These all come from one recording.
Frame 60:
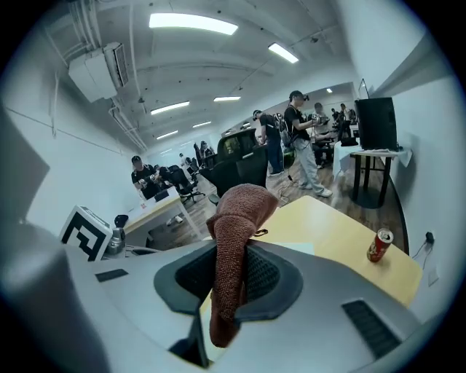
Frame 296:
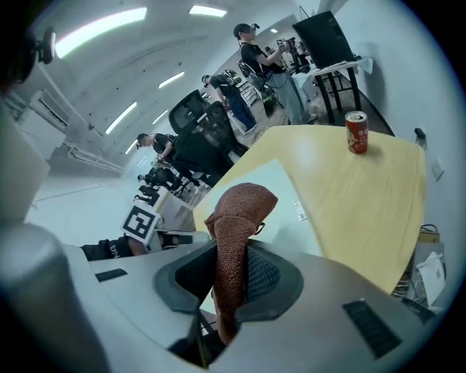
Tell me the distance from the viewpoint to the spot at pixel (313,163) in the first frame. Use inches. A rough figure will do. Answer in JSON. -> {"value_in": 56}
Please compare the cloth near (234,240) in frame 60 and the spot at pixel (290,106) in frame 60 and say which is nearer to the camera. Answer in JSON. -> {"value": "cloth near (234,240) in frame 60"}
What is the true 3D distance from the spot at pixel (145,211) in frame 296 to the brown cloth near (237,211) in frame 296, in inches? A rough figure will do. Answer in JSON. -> {"value_in": 8}
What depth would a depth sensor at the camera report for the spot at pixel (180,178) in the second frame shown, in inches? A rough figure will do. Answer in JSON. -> {"value_in": 112}
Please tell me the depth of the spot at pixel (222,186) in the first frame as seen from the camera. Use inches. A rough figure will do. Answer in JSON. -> {"value_in": 31}
